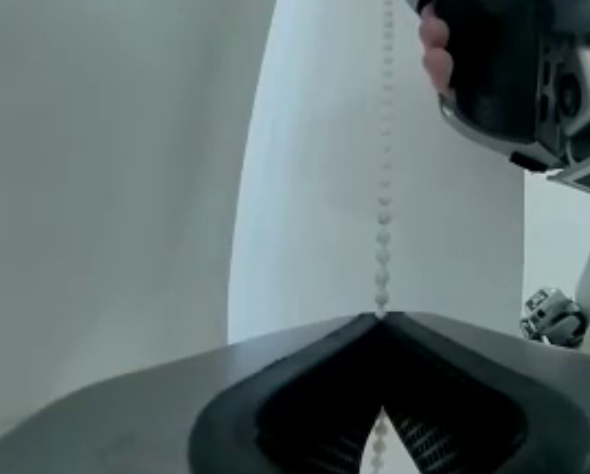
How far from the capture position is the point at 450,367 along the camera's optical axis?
75 millimetres

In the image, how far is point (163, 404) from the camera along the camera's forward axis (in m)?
0.072

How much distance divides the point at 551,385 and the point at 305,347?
0.198 feet

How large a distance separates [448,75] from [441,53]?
11 millimetres

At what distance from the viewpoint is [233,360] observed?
3.42 inches

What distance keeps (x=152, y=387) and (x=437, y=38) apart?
0.168m

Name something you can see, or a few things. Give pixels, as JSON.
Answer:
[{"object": "chain", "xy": [384, 141]}]

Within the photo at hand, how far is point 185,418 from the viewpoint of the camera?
0.069 m

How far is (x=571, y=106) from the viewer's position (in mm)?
91

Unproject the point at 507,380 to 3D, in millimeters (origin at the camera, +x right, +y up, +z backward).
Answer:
(44, -34, -63)

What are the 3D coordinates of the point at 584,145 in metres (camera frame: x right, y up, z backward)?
(0.108, 0.029, -0.092)

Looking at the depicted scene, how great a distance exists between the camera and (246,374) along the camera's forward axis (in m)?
0.081

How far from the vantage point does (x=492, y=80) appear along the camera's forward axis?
12.0 cm

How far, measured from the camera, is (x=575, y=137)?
0.311 feet
